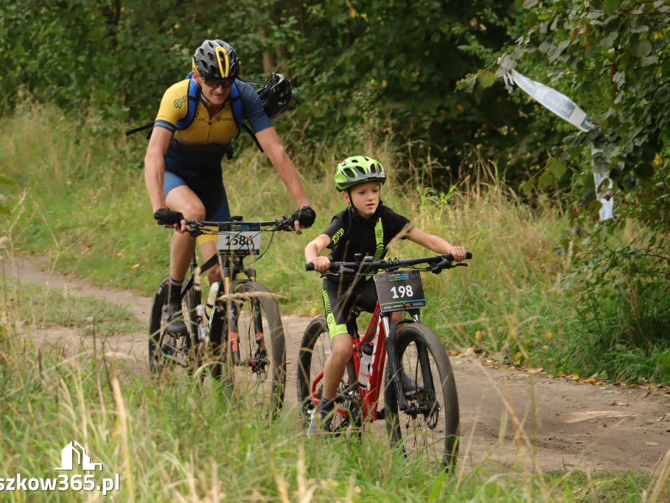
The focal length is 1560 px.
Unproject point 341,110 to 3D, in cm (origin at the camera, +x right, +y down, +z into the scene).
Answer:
(11, -233, 2572)

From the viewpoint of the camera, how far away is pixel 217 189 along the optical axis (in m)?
11.0

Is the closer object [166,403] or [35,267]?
[166,403]

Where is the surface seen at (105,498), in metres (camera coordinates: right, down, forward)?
(-0.77, 0.83, 5.22)

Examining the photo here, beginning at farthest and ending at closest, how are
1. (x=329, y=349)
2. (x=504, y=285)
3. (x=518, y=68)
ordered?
(x=518, y=68), (x=504, y=285), (x=329, y=349)

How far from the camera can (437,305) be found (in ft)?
47.8

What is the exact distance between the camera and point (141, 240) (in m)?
22.0

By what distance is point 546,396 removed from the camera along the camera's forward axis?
1087cm

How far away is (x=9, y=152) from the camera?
29327mm

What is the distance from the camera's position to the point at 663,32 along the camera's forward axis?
36.0 feet

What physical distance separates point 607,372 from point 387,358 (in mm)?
4031

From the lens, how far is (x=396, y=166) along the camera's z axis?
21.5 meters

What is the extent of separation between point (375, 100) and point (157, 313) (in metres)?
14.5

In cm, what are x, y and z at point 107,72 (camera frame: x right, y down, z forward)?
(-401, -315, 2751)

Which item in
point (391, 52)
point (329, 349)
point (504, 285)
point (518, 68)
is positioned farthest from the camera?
point (391, 52)

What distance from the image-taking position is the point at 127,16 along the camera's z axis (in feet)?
90.4

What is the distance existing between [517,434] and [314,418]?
1.17 m

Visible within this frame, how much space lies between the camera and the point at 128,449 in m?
5.49

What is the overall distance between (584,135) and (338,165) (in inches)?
63.7

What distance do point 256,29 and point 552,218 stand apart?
12.2 metres

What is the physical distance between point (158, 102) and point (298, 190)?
19.1m

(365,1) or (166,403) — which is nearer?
(166,403)

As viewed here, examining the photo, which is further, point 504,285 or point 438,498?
point 504,285
